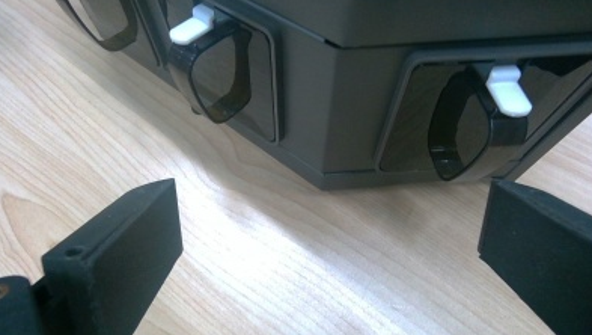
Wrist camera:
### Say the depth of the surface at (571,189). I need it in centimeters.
21.9 cm.

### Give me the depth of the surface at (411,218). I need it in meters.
0.208 m.

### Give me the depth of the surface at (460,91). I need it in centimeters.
14.1 cm.

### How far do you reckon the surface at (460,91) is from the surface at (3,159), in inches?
11.6 in.

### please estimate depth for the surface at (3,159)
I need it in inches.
9.2 in.

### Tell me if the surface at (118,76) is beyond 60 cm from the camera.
No.

